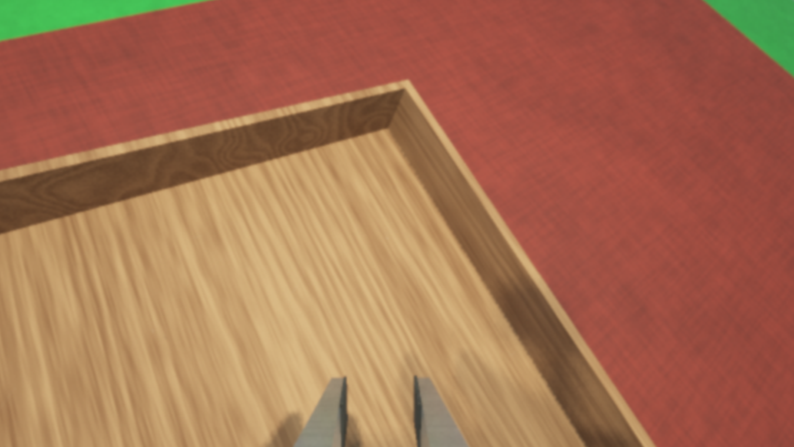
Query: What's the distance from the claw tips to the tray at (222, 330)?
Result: 0.101m
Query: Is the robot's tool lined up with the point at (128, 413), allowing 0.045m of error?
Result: No
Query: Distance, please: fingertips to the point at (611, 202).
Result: 0.259m
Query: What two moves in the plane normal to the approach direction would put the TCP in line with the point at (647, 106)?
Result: 0.242m to the right; 0.113m up
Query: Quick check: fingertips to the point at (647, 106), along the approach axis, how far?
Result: 0.274m
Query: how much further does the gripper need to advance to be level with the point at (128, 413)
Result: 0.036m
